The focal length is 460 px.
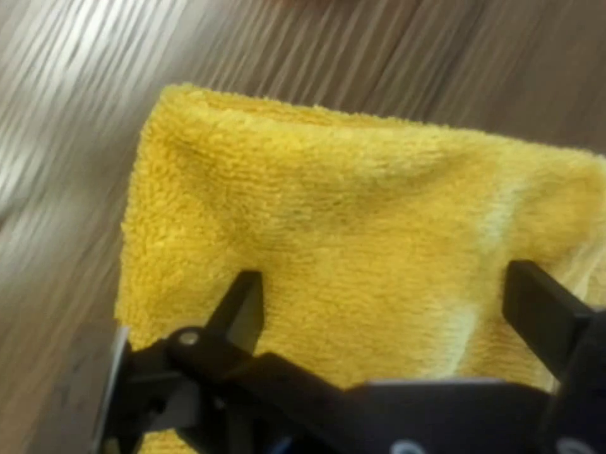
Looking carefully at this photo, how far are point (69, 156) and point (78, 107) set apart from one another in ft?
0.05

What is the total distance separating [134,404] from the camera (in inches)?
3.88

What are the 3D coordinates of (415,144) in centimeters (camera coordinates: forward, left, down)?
(14.5, -3.5, -2.6)

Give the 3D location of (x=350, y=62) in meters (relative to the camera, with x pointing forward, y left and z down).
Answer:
(0.161, -0.017, -0.057)

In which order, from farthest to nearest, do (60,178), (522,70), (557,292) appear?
1. (522,70)
2. (60,178)
3. (557,292)

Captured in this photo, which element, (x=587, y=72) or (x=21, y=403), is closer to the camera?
(x=21, y=403)

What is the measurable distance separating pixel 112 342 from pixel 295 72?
104 mm

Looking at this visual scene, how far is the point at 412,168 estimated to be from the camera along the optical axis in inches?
5.77

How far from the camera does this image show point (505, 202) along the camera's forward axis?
0.15m

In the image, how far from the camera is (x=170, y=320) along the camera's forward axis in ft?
0.50

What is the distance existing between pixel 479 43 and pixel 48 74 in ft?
0.48

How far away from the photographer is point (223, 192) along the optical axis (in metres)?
0.14

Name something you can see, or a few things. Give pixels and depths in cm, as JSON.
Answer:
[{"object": "yellow towel", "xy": [342, 233], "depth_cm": 15.3}]

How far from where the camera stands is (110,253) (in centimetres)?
15.4

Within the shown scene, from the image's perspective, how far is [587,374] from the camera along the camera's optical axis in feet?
0.29

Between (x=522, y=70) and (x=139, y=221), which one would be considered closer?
(x=139, y=221)

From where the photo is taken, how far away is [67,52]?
145 millimetres

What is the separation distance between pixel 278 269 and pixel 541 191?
0.299 ft
